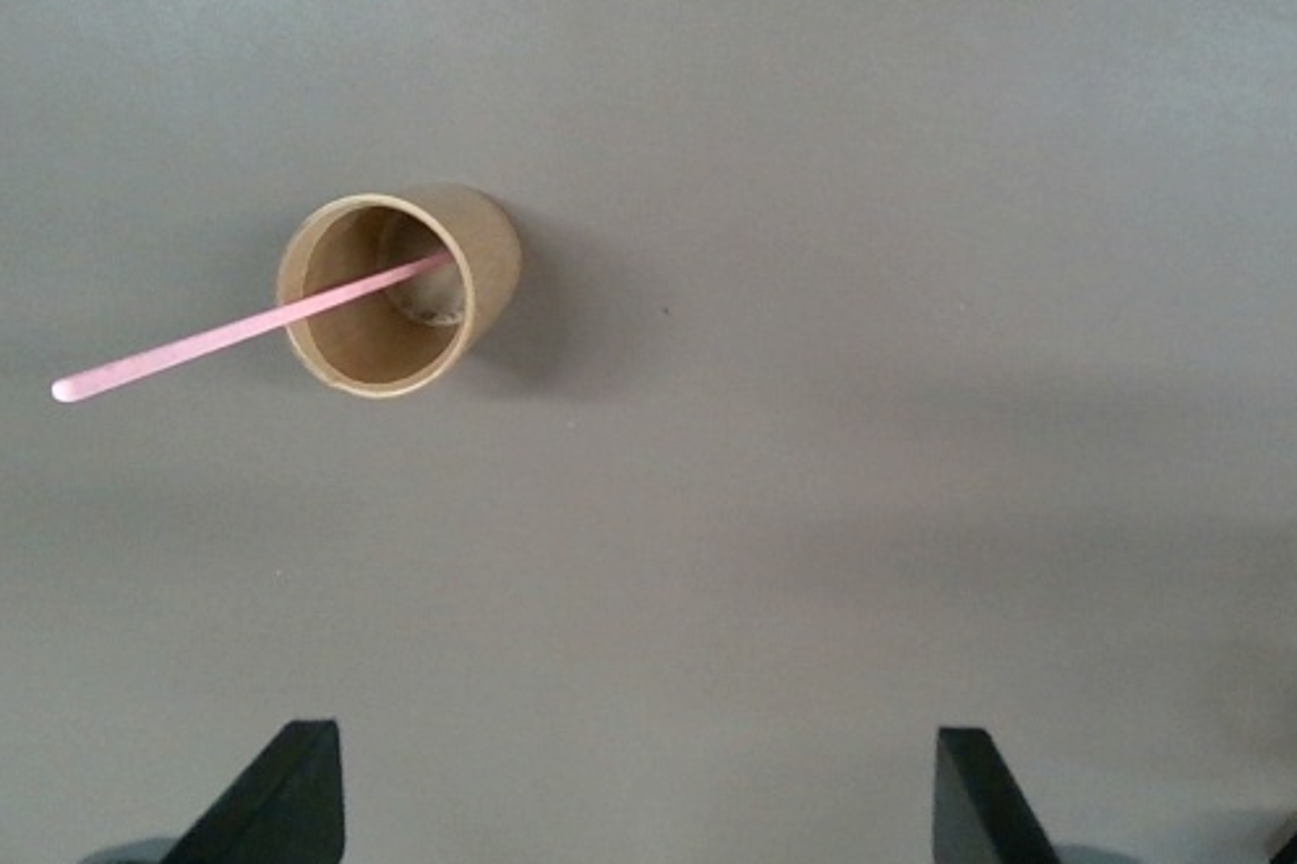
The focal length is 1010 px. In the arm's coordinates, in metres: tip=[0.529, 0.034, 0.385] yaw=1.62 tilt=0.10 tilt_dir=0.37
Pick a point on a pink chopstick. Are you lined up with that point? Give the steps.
Pink chopstick: pixel (121, 371)
Spot straight below the gripper: (666, 343)
Error right in the image ≈ -0.172 m
Error up in the image ≈ 0.030 m (measured parallel to the ground, though from here the point appears below the landing spot)
Image right, in the arm's axes = (cos(yaw), sin(yaw)) = (cos(1.62), sin(1.62)) = (-0.049, 0.999)
Image up, in the arm's axes = (-sin(yaw), cos(yaw)) = (-0.999, -0.049)
Move = error right × image right + error up × image up = -0.172 × (-0.049, 0.999) + 0.030 × (-0.999, -0.049) = (-0.022, -0.173) m
Target = tip + move = (0.529, 0.034) + (-0.022, -0.173) = (0.507, -0.139) m
Distance to move = √((-0.022)² + (-0.173)²) = 0.174 m
Lined up (within 0.02 m)? 0.174 ≥ 0.02, so no
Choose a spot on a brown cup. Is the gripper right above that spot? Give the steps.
Brown cup: pixel (382, 345)
Spot straight below the gripper: (666, 343)
Error right in the image ≈ -0.130 m
Error up in the image ≈ 0.013 m
Image right, in the arm's axes = (cos(yaw), sin(yaw)) = (cos(1.62), sin(1.62)) = (-0.049, 0.999)
Image up, in the arm's axes = (-sin(yaw), cos(yaw)) = (-0.999, -0.049)
Move = error right × image right + error up × image up = -0.130 × (-0.049, 0.999) + 0.013 × (-0.999, -0.049) = (-0.007, -0.131) m
Target = tip + move = (0.529, 0.034) + (-0.007, -0.131) = (0.522, -0.097) m
Distance to move = √((-0.007)² + (-0.131)²) = 0.131 m
Lined up (within 0.02 m)? 0.131 ≥ 0.02, so no
